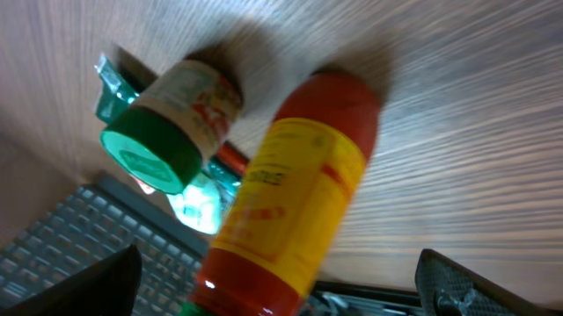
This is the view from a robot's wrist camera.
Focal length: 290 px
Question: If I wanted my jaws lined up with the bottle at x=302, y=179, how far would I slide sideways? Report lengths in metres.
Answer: right by 0.010 metres

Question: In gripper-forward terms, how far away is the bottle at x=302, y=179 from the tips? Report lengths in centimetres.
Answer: about 4.2 centimetres

